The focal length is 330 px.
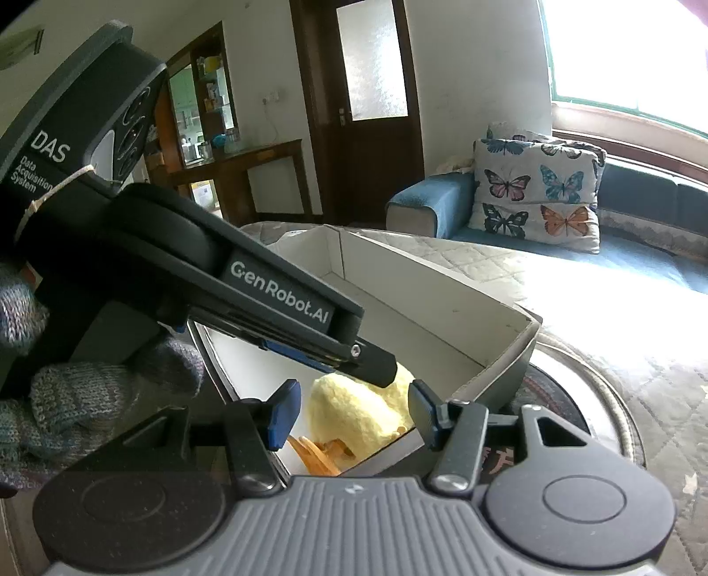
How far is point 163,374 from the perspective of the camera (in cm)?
11.3

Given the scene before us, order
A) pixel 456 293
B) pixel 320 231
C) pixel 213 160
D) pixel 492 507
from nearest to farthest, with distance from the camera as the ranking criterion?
pixel 492 507 < pixel 456 293 < pixel 320 231 < pixel 213 160

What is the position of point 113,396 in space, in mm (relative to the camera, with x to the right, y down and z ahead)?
(-88, 33, 95)

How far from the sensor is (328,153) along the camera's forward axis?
2273 mm

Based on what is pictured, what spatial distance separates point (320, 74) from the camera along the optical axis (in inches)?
78.39

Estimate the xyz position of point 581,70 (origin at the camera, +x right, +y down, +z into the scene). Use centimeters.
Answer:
(160.5, -165.7, 142.9)

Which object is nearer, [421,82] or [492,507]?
[492,507]

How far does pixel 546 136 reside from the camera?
1241mm

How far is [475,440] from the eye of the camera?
0.07 m

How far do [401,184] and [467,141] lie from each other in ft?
2.19

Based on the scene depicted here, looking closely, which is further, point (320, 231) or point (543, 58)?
point (543, 58)

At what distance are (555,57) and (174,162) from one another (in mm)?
4447

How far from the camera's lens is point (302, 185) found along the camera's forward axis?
245.3cm

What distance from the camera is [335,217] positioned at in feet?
8.17

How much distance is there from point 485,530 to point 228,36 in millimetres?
3300

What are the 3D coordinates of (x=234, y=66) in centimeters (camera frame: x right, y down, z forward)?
(-102.0, -207.7, 216.2)

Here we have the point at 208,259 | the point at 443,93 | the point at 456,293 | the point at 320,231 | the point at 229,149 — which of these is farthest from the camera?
the point at 229,149

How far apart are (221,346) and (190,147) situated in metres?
4.67

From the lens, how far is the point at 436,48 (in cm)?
139.9

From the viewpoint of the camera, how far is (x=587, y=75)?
142.4 centimetres

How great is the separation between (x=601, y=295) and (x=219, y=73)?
3.50 metres

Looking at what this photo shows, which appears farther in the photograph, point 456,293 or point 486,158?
point 486,158

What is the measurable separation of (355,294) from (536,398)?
227mm
